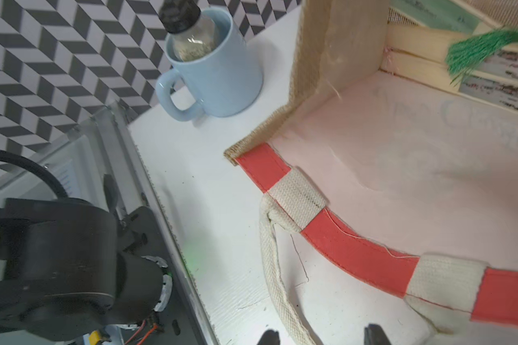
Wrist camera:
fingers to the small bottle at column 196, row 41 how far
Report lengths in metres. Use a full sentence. The small bottle at column 196, row 41 is located 0.329 m from the end effector's fingertips.
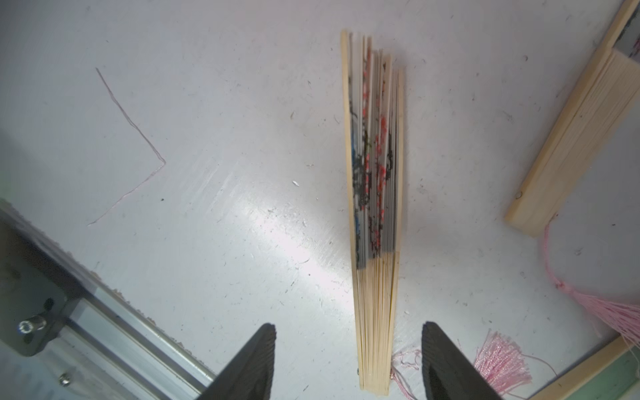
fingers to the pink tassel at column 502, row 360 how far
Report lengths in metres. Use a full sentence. The pink tassel at column 502, row 360 is located 0.153 m from the end effector's fingertips.
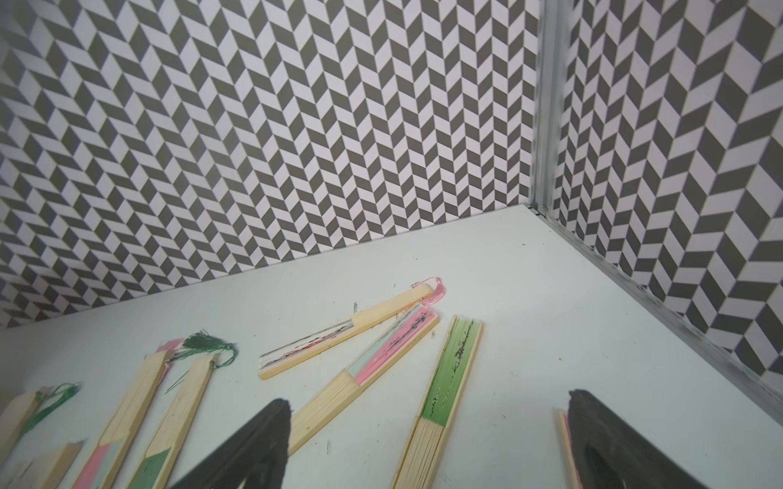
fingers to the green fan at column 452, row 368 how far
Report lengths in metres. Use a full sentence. The green fan at column 452, row 368 is located 0.176 m from the end effector's fingertips.
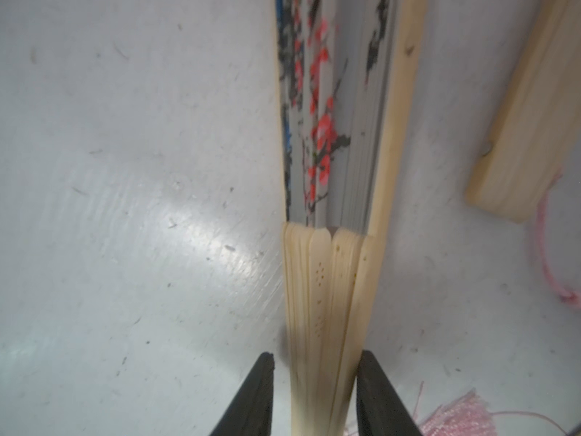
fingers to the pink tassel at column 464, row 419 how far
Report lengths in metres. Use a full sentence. The pink tassel at column 464, row 419 is located 0.083 m from the end effector's fingertips.
